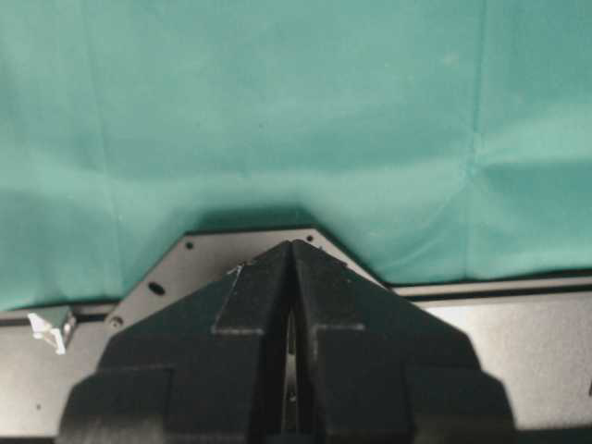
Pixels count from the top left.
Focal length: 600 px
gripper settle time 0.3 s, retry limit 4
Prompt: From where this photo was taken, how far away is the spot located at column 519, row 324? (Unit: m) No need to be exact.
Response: 0.45 metres

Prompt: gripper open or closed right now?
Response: It looks closed, with the two dark fingers meeting in the middle.

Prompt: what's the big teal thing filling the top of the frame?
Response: It's a piece of fabric with light creases.

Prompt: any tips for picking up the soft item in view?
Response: Pinch a fold or a free edge and lift slowly so it doesn't snag on the metal.

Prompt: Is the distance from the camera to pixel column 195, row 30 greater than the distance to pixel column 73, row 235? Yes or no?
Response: No

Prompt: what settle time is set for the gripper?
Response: The gripper settle time is 0.3 s.

